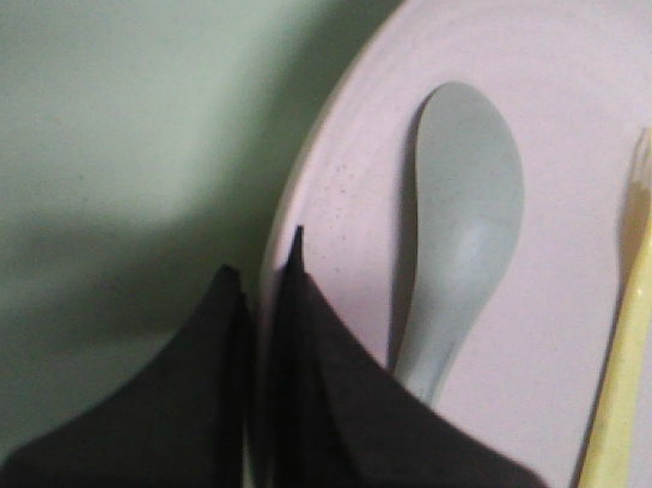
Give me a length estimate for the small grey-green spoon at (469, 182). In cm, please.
7.7

